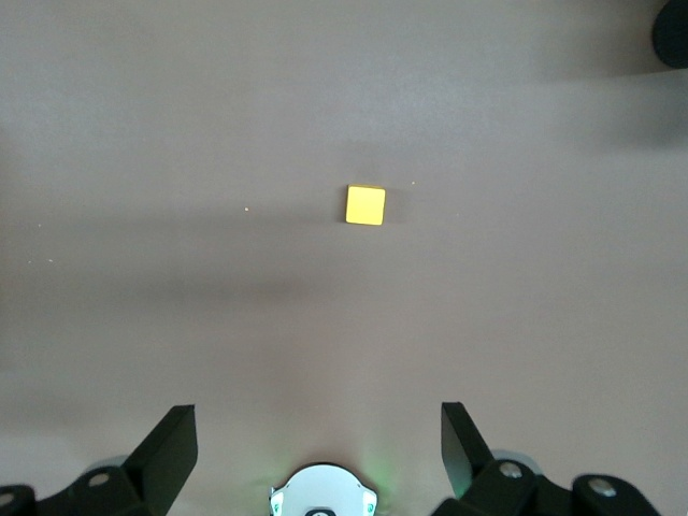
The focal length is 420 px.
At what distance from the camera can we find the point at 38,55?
0.556 meters

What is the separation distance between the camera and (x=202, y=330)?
0.667 m

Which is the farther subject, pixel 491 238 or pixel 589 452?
pixel 589 452

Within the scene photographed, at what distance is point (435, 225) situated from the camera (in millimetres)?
623

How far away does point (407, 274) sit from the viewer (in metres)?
0.643

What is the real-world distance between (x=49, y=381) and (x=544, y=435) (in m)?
0.852

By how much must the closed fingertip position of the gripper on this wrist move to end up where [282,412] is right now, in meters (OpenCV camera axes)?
(-0.099, 0.201, 0.545)

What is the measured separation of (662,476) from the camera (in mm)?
747

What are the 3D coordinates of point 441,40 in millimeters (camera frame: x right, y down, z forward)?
(127, -295, 555)

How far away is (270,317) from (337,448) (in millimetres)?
271

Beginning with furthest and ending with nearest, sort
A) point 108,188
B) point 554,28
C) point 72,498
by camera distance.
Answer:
1. point 108,188
2. point 554,28
3. point 72,498

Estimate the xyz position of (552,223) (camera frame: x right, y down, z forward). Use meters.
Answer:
(0.309, -0.055, 0.622)

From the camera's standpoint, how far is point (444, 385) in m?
0.695

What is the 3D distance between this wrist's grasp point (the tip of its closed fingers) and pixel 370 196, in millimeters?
433

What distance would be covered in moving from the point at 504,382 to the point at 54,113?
0.798 metres

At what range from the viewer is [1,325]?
663 mm

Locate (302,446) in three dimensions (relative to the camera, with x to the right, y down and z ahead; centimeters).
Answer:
(-7.7, 32.9, 72.8)

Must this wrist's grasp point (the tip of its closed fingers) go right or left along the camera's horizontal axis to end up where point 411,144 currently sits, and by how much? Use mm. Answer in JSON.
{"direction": "right", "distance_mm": 103}

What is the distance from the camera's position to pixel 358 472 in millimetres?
743

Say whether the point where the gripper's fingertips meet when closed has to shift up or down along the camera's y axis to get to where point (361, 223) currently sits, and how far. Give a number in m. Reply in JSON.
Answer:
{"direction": "up", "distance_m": 0.110}

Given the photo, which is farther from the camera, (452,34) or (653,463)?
(653,463)

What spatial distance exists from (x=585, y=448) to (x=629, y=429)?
0.267 ft

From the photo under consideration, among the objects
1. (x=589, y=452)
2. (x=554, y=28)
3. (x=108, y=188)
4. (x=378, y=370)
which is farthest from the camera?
(x=589, y=452)

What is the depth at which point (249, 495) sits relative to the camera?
29.79 inches

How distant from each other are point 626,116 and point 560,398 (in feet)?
1.495

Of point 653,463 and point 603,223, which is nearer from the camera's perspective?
point 603,223

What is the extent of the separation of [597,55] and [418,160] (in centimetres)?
27.6
